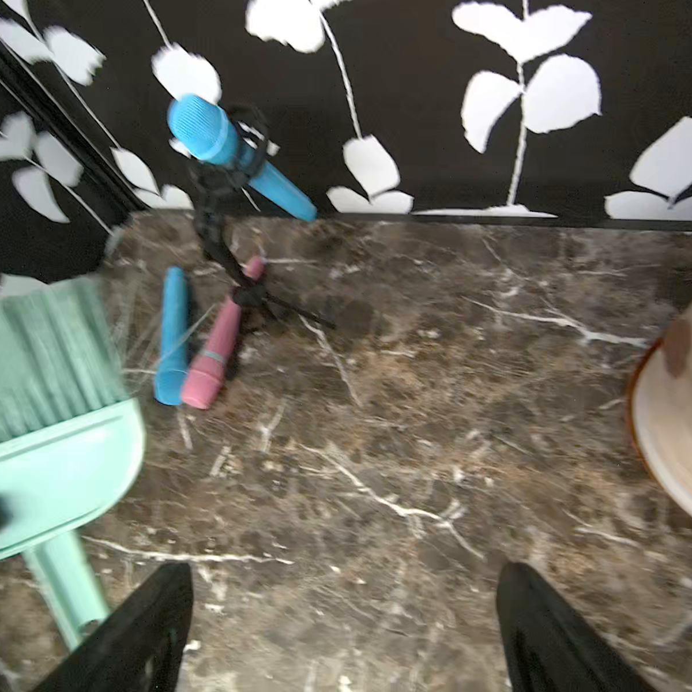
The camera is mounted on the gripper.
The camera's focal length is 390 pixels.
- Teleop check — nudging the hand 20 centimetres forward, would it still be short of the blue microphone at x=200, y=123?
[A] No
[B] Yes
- [B]
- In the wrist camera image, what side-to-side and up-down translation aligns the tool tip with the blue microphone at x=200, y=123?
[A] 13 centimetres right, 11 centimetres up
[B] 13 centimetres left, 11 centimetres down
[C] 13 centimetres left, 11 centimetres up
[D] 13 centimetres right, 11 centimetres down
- [C]
